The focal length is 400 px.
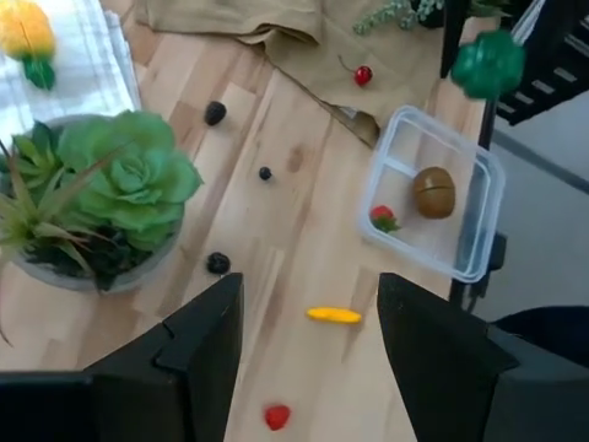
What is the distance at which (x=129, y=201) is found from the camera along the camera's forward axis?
0.26 meters

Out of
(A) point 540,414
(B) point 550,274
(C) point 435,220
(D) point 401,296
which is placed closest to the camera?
(A) point 540,414

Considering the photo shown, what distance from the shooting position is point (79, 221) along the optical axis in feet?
0.80

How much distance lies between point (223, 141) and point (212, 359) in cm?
40.7

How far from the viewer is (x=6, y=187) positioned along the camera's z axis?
0.833 feet

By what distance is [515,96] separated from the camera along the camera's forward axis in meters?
0.80

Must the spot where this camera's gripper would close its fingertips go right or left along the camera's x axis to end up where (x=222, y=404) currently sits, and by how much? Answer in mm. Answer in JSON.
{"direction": "left", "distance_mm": 22}

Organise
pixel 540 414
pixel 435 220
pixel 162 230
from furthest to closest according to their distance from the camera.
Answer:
1. pixel 435 220
2. pixel 162 230
3. pixel 540 414

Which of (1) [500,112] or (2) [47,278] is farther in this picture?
(1) [500,112]

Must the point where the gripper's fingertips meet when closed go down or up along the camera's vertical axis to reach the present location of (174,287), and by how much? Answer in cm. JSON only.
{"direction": "down", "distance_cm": 4.9}

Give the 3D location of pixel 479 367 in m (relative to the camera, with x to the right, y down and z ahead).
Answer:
(0.029, 0.023, 0.064)

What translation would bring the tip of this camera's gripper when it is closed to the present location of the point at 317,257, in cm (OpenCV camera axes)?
(1.9, 2.3, 36.0)

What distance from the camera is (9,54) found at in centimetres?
35.2

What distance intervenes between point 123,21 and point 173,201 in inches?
11.47

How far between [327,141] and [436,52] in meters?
0.25

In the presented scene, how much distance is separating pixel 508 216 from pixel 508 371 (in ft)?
6.30

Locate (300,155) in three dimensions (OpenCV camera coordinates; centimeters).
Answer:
(0.6, -8.0, 48.8)

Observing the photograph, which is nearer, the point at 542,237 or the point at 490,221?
the point at 490,221

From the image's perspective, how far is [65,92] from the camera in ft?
1.26

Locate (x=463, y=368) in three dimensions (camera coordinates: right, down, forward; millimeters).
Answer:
(29, 25, 68)

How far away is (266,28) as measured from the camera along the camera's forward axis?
48.9 centimetres

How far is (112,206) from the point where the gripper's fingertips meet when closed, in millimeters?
195

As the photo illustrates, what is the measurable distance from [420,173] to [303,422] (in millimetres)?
326

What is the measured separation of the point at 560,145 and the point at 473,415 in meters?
2.32

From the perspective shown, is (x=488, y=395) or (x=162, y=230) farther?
(x=162, y=230)

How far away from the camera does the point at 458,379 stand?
0.07m

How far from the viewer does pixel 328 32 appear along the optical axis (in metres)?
0.54
